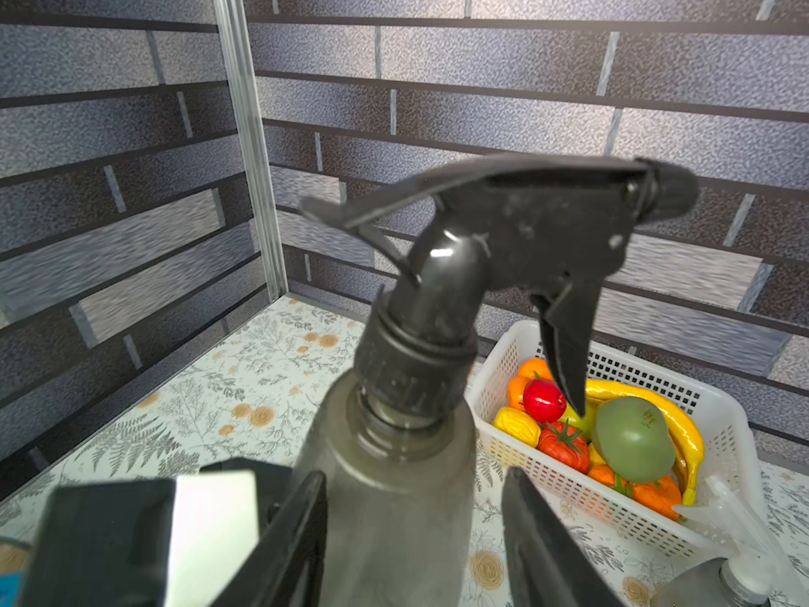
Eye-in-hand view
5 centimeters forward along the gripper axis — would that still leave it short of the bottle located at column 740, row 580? Yes.
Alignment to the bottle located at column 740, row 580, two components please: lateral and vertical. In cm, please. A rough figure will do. 28 centimeters right and 27 centimeters down.
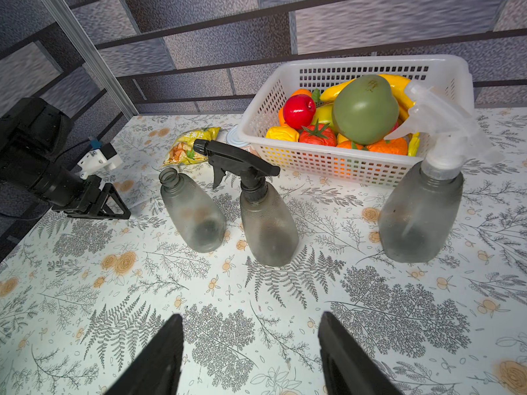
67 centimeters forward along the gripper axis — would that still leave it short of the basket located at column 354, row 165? No.
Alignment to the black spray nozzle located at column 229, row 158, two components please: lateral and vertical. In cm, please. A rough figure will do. 2 centimeters left and 2 centimeters up.
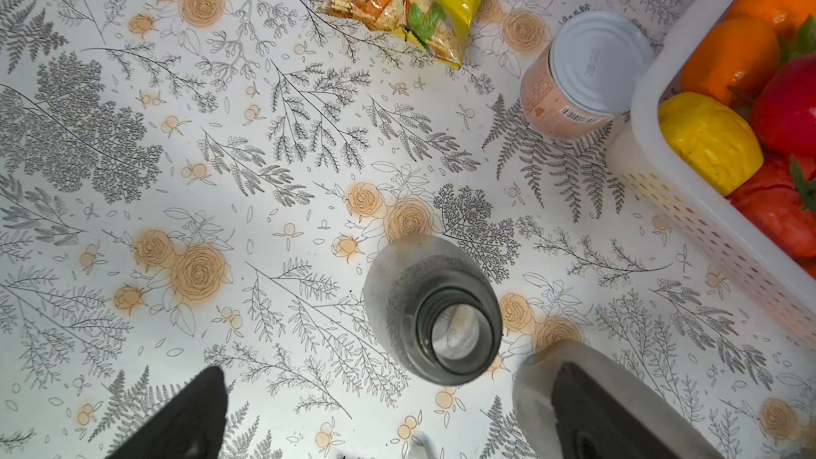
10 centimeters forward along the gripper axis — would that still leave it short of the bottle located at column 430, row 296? No.
